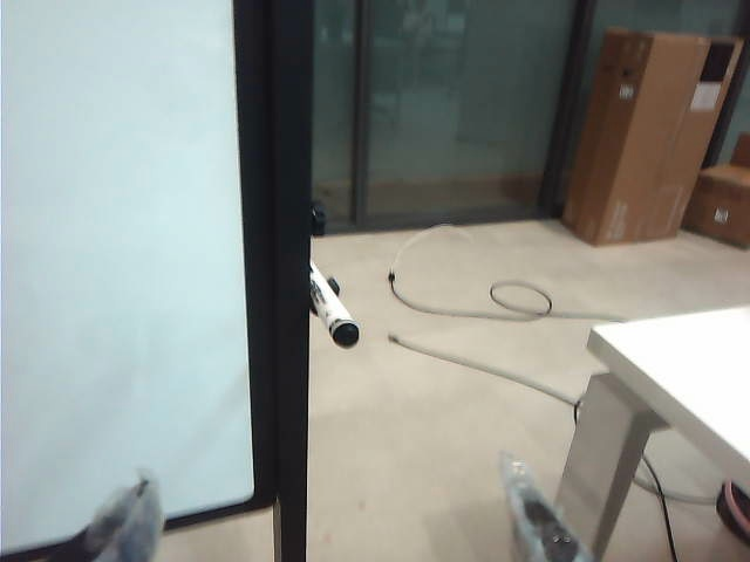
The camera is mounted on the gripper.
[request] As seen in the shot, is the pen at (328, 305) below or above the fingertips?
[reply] Above
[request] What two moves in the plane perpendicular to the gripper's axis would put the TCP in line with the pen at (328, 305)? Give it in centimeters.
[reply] Left: 2.6 centimeters and down: 9.1 centimeters
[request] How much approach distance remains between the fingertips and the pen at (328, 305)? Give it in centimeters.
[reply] ~19.1 centimeters
